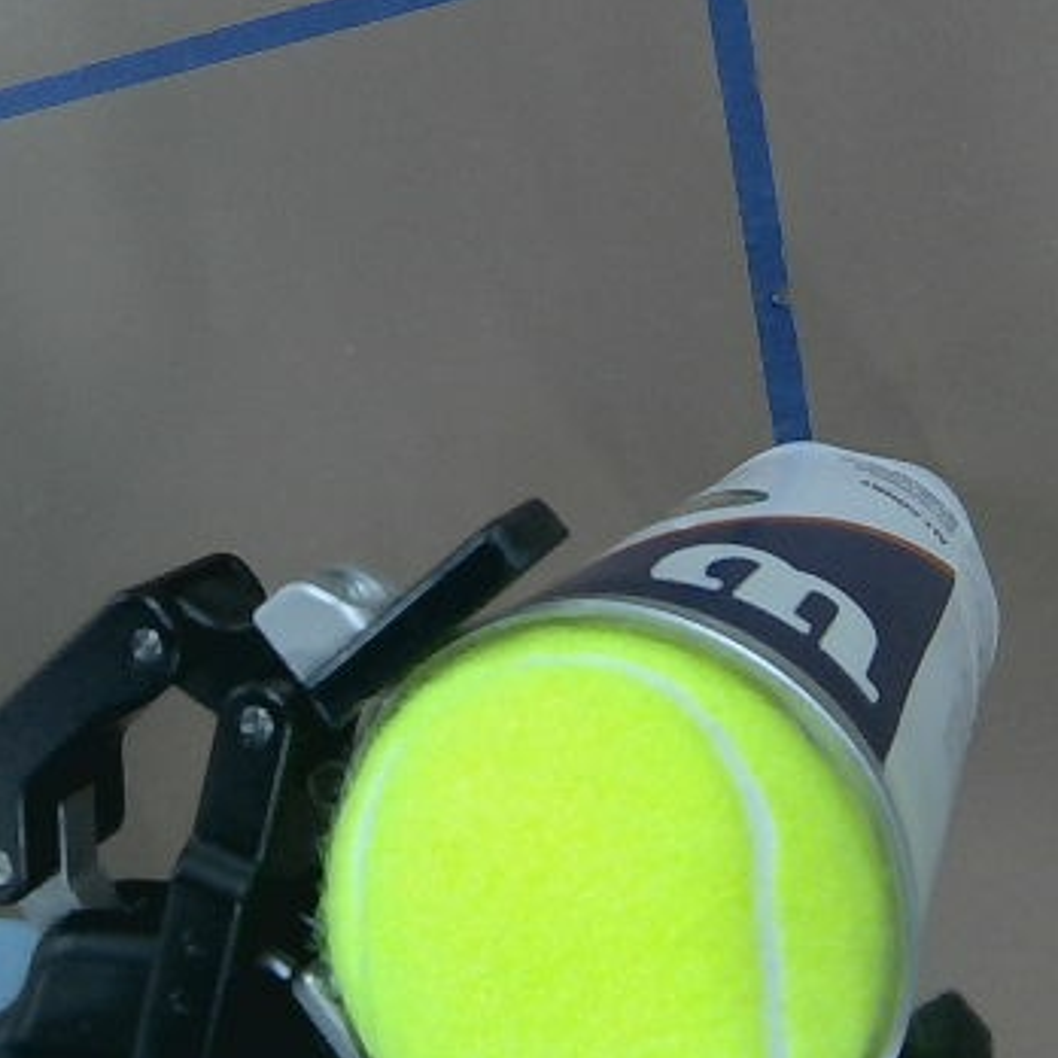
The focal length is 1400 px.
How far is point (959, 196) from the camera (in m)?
0.350
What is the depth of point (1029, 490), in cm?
34.8
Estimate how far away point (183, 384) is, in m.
0.454
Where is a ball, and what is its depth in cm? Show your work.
Position in the image: (603, 855)
Edge pixels: (329, 842), (895, 842)
Span in the image = 895 − 329 = 566 px
Physical span ≈ 6.2 cm
Distance = focal length × physical span / span in the image = 1400 × 6.2 / 566 = 15.3 cm
